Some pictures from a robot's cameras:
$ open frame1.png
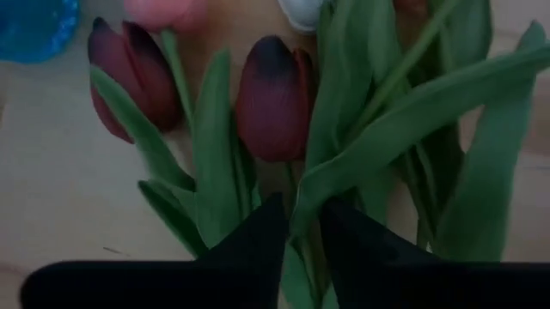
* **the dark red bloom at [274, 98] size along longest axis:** 4.4 centimeters.
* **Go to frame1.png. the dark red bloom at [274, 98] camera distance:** 9.9 centimeters.
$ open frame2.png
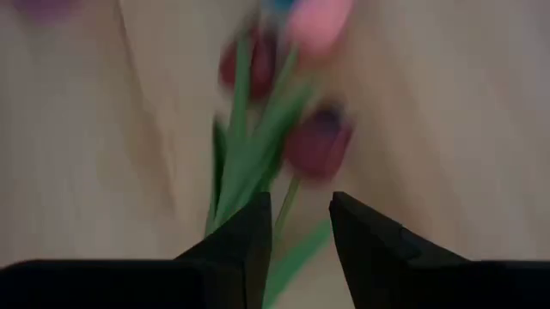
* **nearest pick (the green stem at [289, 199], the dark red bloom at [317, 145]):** The dark red bloom.
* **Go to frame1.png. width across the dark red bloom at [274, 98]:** 2.8 centimeters.
